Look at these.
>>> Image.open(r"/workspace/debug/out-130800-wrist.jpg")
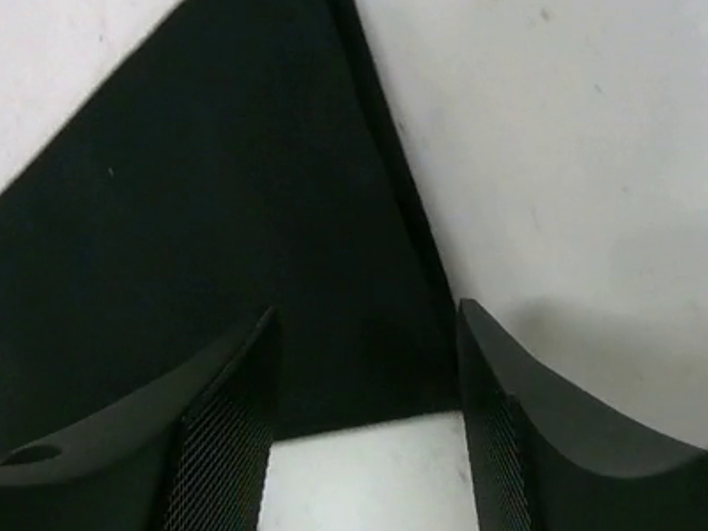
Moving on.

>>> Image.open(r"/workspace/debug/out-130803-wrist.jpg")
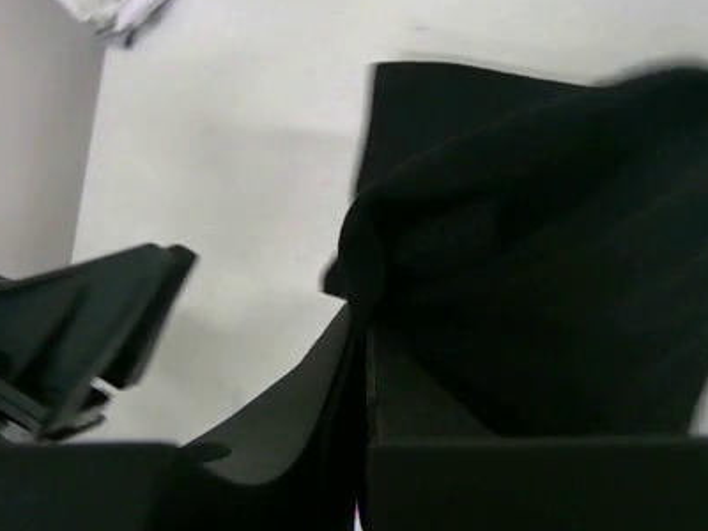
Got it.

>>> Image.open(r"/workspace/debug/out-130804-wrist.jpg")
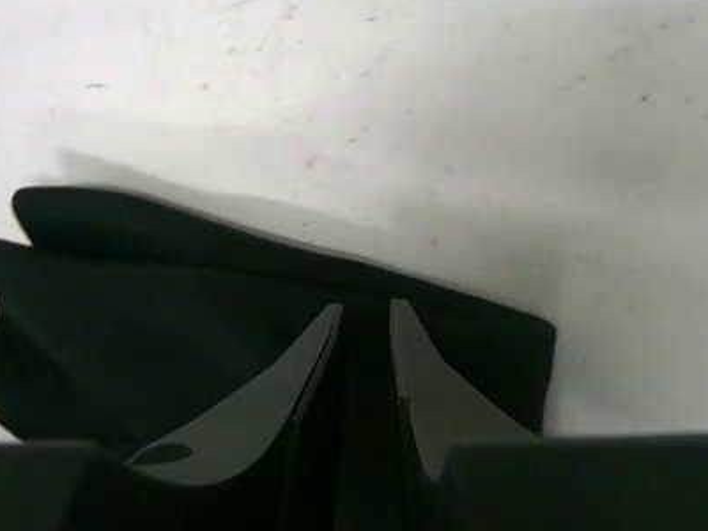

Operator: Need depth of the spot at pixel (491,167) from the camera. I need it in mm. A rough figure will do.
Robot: 148 millimeters
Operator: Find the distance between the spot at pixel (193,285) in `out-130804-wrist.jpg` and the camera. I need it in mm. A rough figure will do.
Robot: 204 millimeters
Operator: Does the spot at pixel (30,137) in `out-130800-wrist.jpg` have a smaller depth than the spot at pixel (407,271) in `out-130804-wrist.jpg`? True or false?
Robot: false
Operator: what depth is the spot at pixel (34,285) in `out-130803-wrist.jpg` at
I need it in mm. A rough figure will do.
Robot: 307 millimeters
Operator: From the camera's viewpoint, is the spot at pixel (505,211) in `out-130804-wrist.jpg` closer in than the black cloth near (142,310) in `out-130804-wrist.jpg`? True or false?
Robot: true
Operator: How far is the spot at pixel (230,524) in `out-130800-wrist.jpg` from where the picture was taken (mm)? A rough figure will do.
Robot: 109 millimeters
